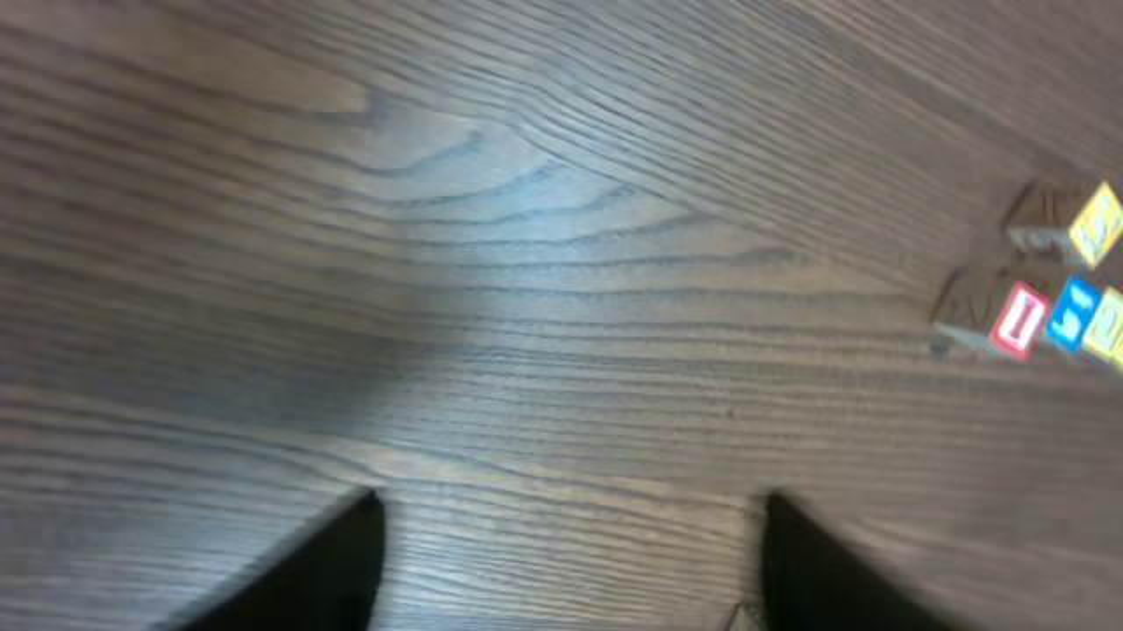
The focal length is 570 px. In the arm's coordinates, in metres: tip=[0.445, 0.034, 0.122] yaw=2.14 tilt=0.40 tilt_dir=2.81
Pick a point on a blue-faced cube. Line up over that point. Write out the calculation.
Blue-faced cube: at (1078, 304)
Where the gripper would land: (454, 338)
Gap right in the image ≈ 0.298 m
Gap up in the image ≈ 0.004 m
Image right, in the arm's axes = (cos(yaw), sin(yaw)) = (cos(2.14), sin(2.14)) = (-0.539, 0.842)
Image up, in the arm's axes = (-sin(yaw), cos(yaw)) = (-0.842, -0.539)
Move = gap right × image right + gap up × image up = 0.298 × (-0.539, 0.842) + 0.004 × (-0.842, -0.539) = (-0.164, 0.249) m
Goal = tip + move = (0.445, 0.034) + (-0.164, 0.249) = (0.281, 0.283) m
Length of the move = √((-0.164)² + 0.249²) = 0.298 m
Lined up before the move (within 0.02 m)? 0.298 ≥ 0.02, so no
